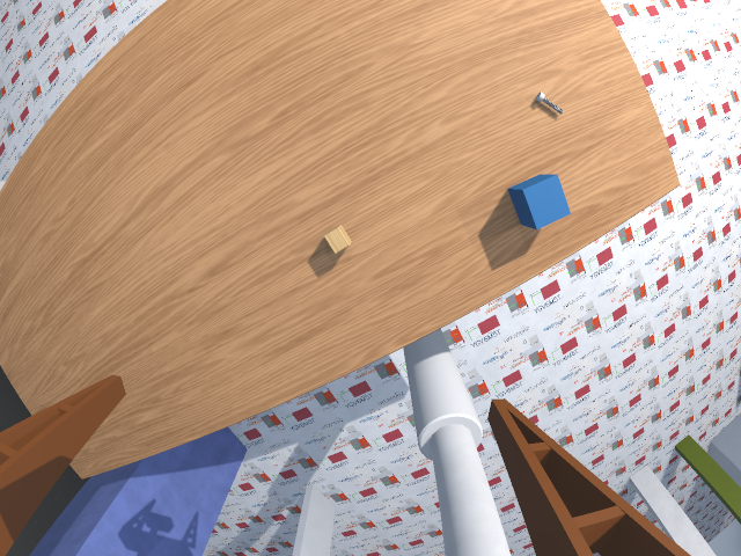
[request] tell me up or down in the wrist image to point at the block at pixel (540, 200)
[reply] up
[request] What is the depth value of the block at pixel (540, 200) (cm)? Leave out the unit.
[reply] 33.4
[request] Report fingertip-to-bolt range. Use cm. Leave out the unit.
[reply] 41.1
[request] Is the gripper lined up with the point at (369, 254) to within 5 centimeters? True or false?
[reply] True.
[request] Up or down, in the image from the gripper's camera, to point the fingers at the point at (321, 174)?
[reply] up
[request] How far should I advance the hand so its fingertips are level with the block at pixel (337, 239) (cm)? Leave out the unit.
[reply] 29.1
